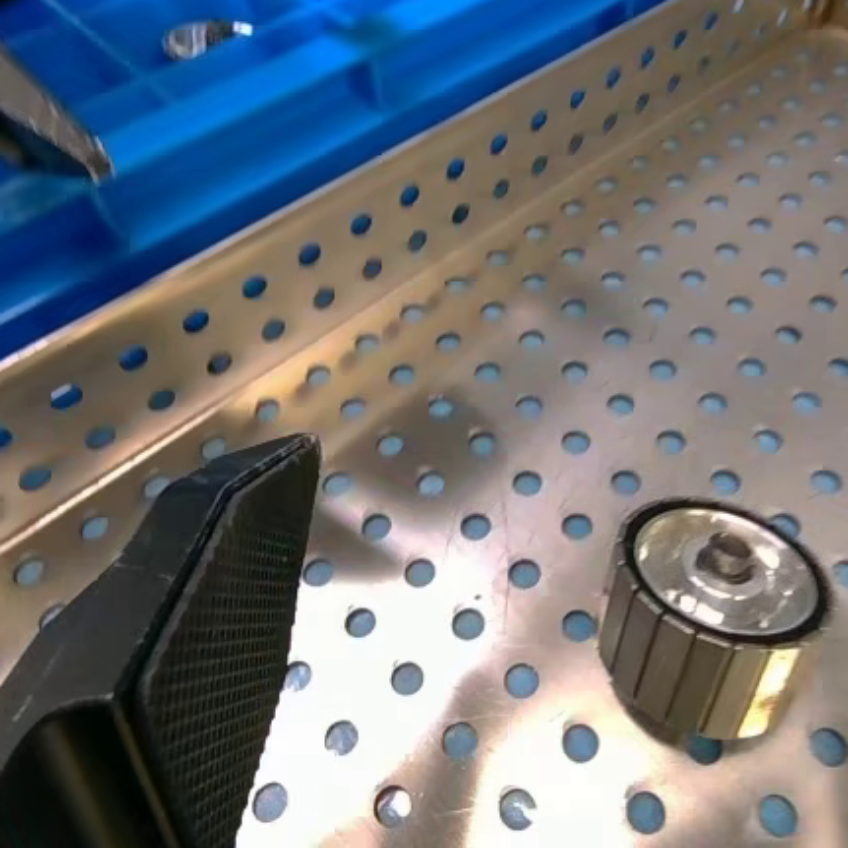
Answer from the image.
I'm about to grab the metal roller @ (715,612). How wide is it? (in centimeters) Digits only.
3.3
